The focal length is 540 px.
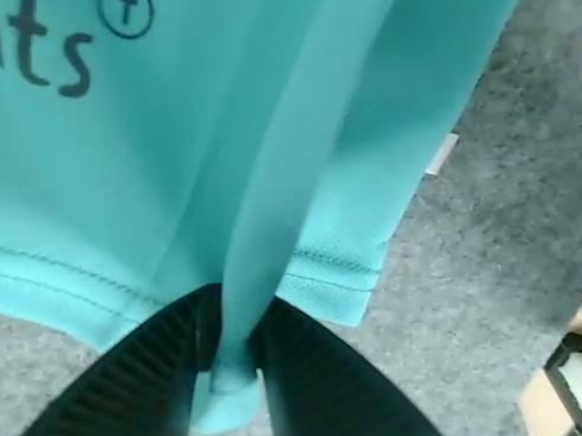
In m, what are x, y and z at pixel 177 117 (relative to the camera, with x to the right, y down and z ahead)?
(-0.027, -0.024, 0.127)

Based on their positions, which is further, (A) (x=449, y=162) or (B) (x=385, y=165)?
(A) (x=449, y=162)

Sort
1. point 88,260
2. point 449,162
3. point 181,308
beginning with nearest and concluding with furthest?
1. point 181,308
2. point 88,260
3. point 449,162

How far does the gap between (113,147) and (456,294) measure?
129 mm

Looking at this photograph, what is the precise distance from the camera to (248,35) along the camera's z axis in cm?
12.1

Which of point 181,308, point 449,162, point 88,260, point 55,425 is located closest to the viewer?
point 55,425

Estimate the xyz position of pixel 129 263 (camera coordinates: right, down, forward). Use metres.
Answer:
(-0.043, 0.012, 0.142)

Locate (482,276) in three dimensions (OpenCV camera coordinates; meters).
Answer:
(0.067, 0.020, 0.193)

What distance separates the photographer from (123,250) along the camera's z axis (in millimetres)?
140

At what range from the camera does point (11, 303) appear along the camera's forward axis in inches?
5.45

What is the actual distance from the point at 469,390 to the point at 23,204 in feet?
0.585

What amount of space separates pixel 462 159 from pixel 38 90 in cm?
12.1

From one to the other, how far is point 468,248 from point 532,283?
3.4 cm

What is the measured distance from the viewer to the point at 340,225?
14.9cm

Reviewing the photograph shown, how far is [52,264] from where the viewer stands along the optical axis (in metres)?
0.137

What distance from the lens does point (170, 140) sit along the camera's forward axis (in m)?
0.130

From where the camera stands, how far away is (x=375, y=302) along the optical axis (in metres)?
0.186

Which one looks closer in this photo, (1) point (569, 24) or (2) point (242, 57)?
(2) point (242, 57)

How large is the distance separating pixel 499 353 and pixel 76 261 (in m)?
0.161

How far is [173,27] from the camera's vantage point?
11.9 centimetres

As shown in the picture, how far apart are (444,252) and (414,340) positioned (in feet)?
0.121

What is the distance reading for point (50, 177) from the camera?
0.417ft

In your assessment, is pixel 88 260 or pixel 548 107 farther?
pixel 548 107
